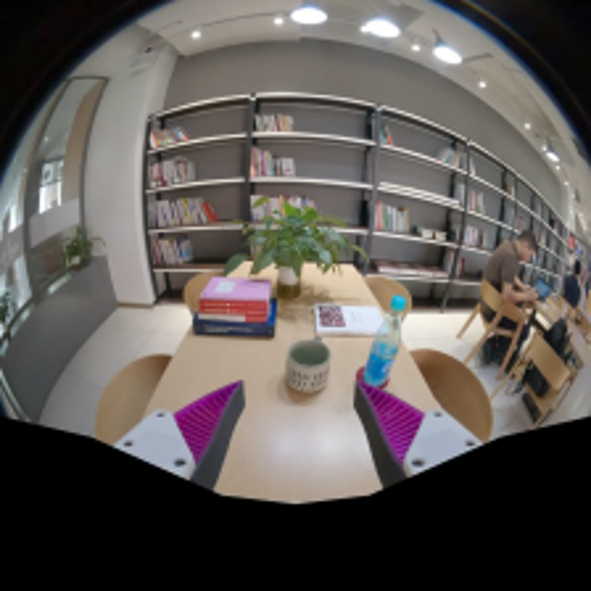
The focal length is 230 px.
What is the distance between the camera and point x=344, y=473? 0.31 meters
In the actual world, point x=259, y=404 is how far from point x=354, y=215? 2.10 meters
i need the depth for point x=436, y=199 1.82 meters
